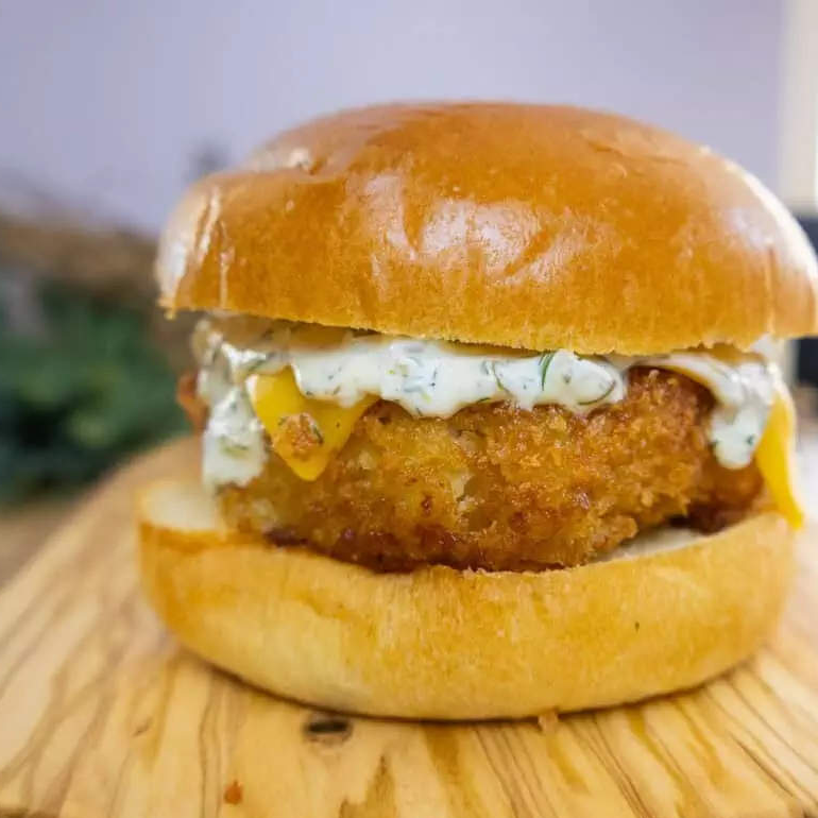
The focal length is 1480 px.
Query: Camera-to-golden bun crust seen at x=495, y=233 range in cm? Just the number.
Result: 22.7
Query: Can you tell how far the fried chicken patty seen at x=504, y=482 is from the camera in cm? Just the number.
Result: 23.9
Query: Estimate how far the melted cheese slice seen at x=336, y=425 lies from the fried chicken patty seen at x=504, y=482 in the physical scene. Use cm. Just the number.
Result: 2.9
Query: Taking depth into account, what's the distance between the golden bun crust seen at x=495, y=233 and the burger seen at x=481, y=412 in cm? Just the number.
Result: 3.0
